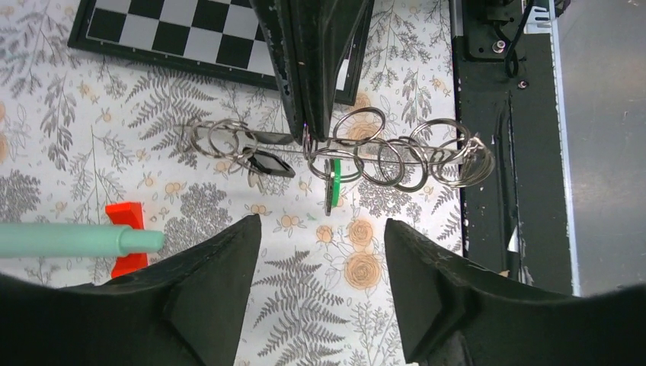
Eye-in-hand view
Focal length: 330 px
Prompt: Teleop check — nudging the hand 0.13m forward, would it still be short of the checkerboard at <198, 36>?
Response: yep

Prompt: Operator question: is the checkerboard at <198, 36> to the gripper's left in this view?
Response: yep

